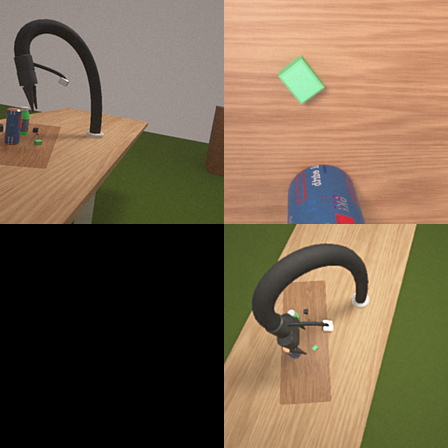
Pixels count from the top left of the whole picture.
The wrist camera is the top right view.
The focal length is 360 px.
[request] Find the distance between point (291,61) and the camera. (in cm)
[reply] 24.5cm
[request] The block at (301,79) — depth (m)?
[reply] 0.233m
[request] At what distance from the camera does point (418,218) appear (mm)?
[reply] 306mm
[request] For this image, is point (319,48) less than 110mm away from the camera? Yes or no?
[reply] no
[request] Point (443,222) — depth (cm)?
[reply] 31.1cm
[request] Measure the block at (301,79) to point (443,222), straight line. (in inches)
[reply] 7.2in
